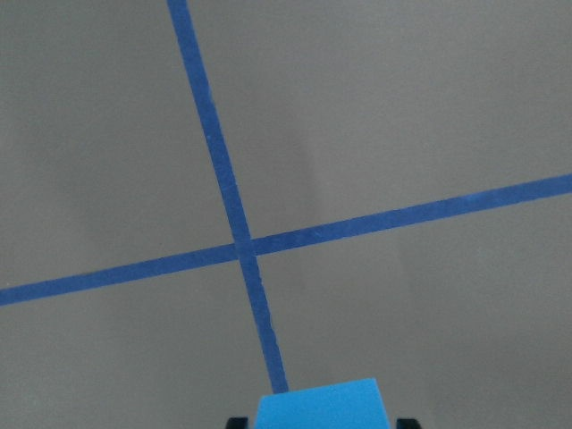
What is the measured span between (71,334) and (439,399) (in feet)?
0.740

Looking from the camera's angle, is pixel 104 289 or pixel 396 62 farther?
pixel 104 289

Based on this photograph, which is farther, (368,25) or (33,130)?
(33,130)

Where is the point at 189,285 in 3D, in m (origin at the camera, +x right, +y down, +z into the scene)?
(-0.056, 0.043, 0.242)

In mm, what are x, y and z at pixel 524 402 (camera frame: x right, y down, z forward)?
(139, 110, 239)

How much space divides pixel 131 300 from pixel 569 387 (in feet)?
0.852

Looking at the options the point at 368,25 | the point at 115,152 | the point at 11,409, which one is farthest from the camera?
the point at 11,409

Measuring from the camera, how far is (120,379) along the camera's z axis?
0.844ft

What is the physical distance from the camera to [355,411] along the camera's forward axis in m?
0.150

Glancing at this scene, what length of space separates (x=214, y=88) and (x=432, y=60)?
0.113 meters

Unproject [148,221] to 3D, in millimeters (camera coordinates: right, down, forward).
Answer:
(-79, 5, 236)

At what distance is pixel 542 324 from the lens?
0.230m

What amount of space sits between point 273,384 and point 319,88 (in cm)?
17.5

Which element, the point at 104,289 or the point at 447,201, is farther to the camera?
the point at 104,289

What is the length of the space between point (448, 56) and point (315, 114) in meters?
0.072

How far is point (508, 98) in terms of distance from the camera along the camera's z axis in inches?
8.24

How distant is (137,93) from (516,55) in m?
0.197

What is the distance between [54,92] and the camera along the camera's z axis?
0.744ft

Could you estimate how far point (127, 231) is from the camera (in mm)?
239

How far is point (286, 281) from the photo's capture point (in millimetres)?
237

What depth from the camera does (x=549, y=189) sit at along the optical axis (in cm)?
21.6

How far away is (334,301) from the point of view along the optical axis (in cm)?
23.7

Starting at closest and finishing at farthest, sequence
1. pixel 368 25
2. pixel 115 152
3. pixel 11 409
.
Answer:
pixel 368 25 < pixel 115 152 < pixel 11 409
